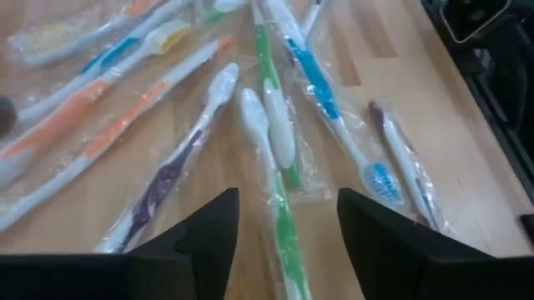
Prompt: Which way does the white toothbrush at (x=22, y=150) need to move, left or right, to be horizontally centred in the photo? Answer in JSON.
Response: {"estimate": "right"}

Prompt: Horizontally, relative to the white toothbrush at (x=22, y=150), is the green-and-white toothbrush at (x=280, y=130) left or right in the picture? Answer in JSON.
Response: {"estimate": "right"}

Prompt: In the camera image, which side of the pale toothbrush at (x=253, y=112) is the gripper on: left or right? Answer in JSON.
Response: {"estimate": "right"}

